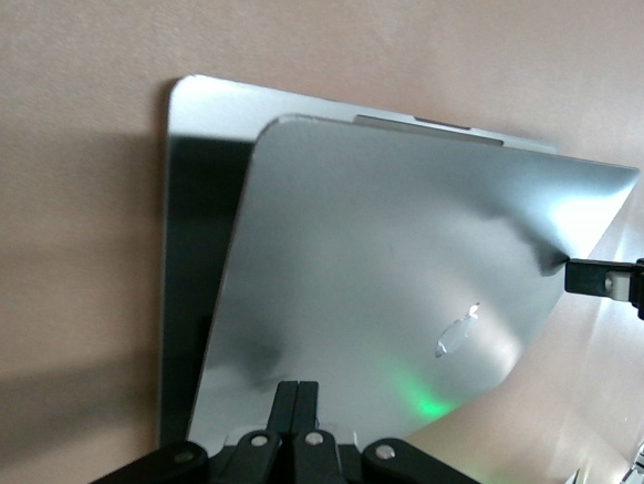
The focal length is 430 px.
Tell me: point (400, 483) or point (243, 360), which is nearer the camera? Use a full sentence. Point (400, 483) and point (243, 360) differ in depth, and the closer of them is point (400, 483).
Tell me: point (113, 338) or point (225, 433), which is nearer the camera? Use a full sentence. Point (113, 338) and point (225, 433) differ in depth, and the closer of them is point (113, 338).
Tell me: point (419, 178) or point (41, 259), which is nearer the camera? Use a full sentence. Point (419, 178) and point (41, 259) differ in depth, and the closer of them is point (41, 259).
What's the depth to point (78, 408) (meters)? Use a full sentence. Relative to the camera, point (78, 408) sits at a depth of 0.159 m.
